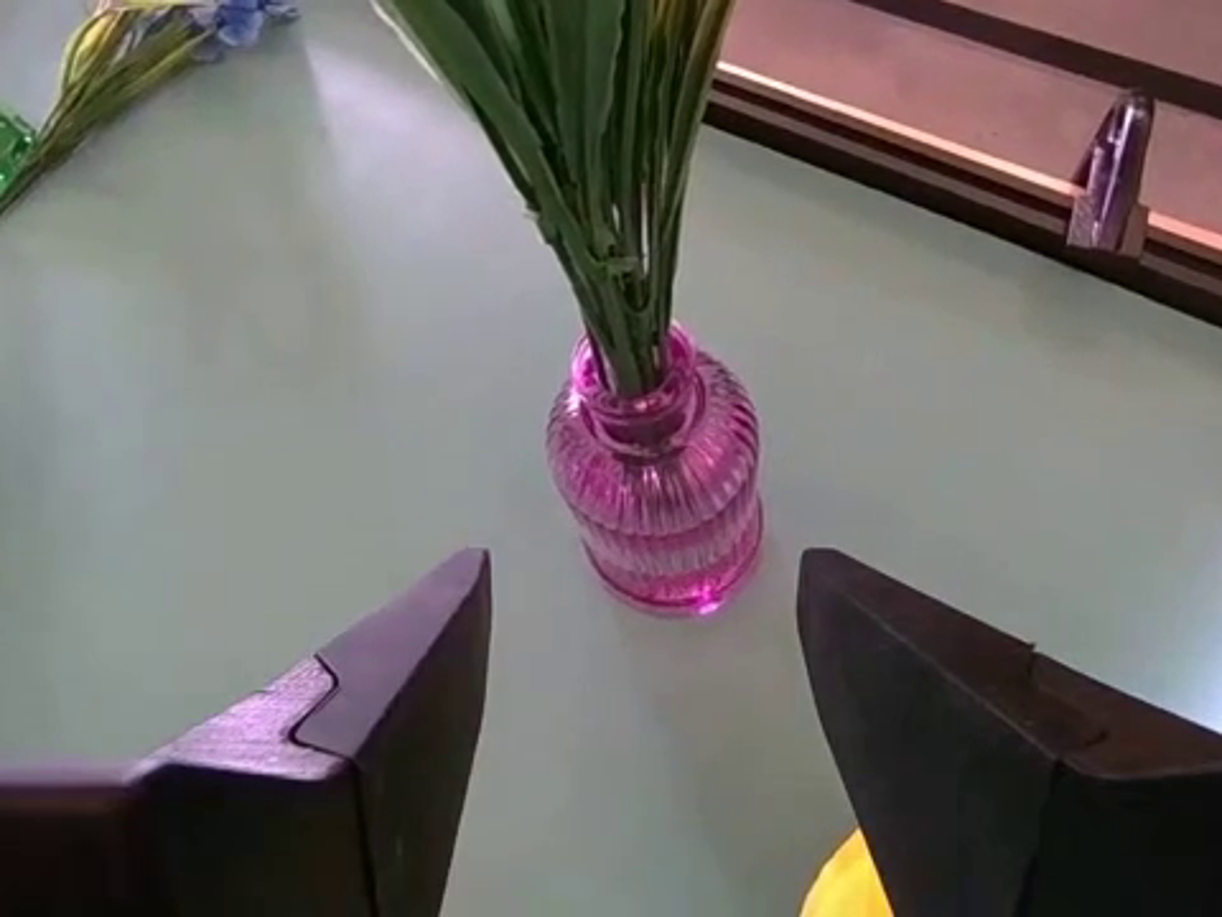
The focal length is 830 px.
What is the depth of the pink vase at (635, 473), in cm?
22.9
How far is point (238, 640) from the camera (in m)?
0.321
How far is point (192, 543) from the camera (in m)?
0.343
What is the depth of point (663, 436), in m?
0.205
